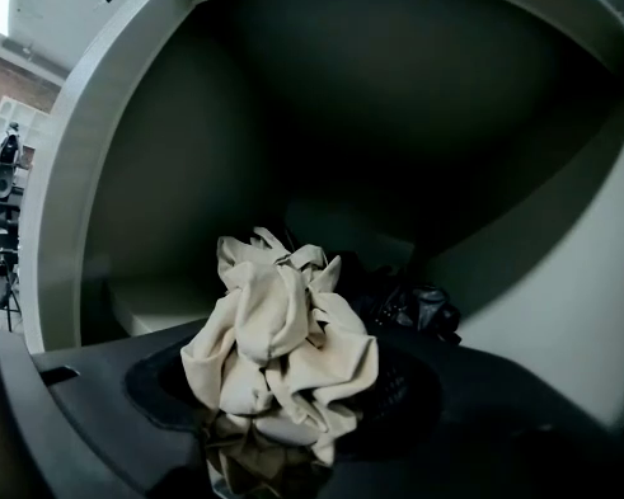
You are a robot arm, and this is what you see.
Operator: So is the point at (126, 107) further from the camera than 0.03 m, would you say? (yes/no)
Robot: yes
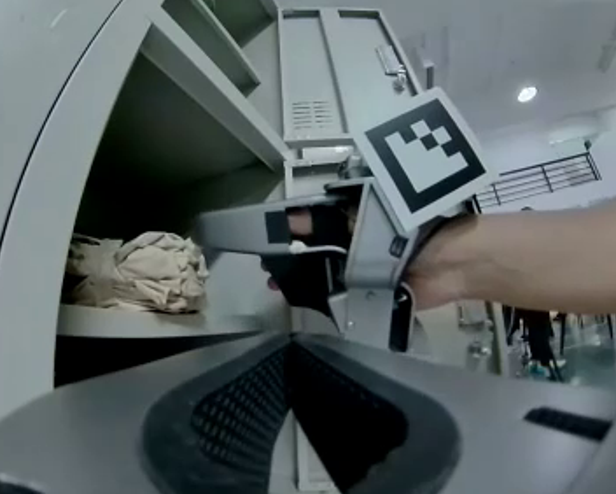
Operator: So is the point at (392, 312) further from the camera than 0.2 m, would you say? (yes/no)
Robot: no
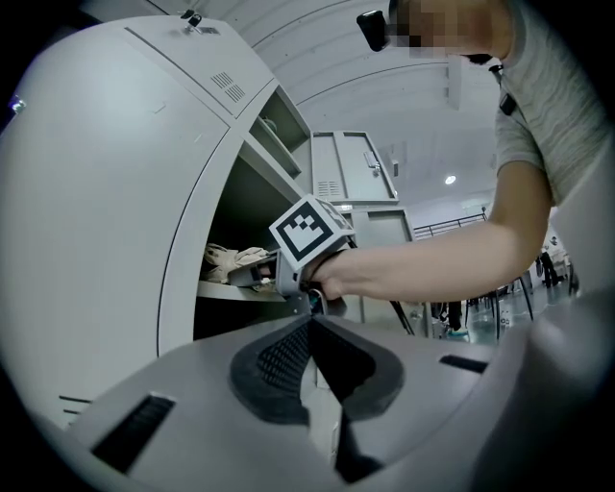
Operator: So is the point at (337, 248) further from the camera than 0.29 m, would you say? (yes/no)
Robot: no
